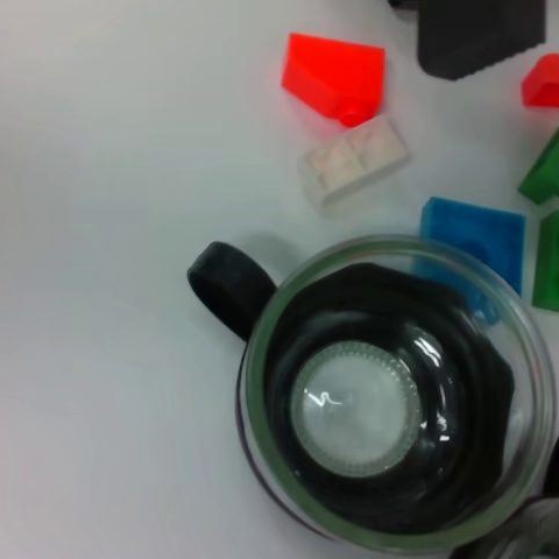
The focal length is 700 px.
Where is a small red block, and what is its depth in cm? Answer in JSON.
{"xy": [557, 78], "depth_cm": 23.6}
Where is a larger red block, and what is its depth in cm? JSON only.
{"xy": [337, 76], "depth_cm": 22.5}
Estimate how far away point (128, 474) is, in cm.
19.5
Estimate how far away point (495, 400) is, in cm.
19.0
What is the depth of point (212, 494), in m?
0.20
